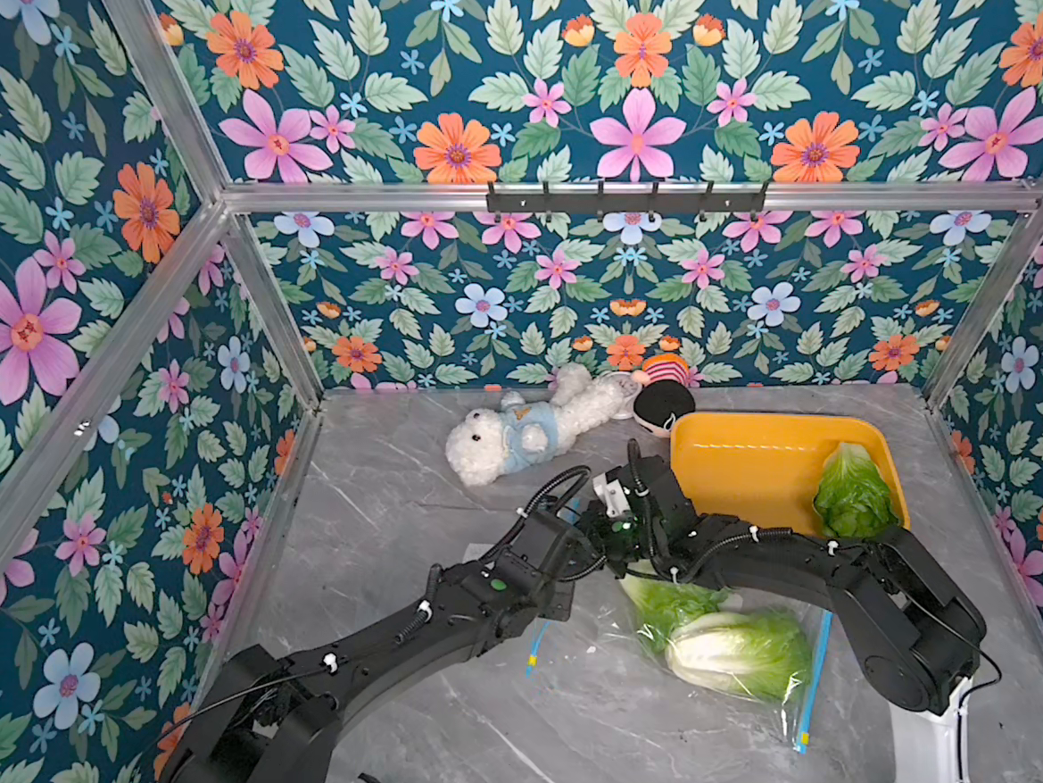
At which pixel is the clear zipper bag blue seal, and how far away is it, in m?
(760, 651), 0.823 m
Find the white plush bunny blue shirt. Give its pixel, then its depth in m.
(482, 445), 1.045 m
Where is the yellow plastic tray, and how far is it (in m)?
(758, 465), 1.108 m
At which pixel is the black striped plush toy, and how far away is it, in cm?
(664, 393), 113.4 cm
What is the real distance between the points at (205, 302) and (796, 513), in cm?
95.5
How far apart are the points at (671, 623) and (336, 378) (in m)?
0.800
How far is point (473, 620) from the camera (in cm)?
58.4
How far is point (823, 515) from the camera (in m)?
0.992
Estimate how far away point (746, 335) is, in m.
1.171
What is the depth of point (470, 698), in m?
0.878
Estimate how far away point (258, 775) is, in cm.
42.8
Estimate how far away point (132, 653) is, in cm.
81.4
